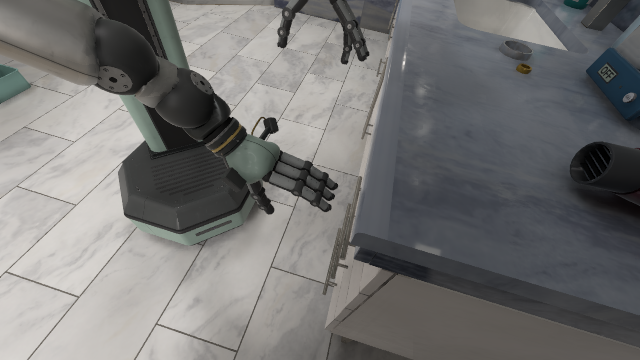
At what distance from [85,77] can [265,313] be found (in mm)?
919

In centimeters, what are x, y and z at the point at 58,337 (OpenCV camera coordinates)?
(-86.5, 52.1, 82.7)

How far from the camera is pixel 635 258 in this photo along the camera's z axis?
0.836ft

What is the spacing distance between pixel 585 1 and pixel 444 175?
1064mm

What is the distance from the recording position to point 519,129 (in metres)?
0.37

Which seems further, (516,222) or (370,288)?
(370,288)

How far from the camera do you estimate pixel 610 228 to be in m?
0.28

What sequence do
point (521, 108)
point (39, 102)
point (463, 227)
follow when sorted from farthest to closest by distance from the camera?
point (39, 102) > point (521, 108) > point (463, 227)

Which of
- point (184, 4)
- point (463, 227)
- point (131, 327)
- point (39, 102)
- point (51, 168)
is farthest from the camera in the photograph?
point (184, 4)

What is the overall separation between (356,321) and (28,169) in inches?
64.44

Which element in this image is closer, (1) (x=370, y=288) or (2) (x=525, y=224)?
(2) (x=525, y=224)

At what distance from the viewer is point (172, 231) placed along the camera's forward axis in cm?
90.9

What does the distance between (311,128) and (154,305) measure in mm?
1184

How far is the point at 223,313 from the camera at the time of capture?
92.3cm

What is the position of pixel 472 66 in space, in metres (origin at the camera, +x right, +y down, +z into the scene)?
(0.294, -0.218, 0.481)

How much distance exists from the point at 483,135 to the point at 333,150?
1.17m

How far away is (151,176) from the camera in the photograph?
0.95 meters

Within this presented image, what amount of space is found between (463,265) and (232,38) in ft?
8.36

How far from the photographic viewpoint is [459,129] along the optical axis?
0.35 metres

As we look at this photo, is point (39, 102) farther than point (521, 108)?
Yes

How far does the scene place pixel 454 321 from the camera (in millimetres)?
418

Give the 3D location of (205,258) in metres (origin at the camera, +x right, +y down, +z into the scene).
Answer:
(-0.475, 0.325, 1.036)

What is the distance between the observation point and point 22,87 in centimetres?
149.2
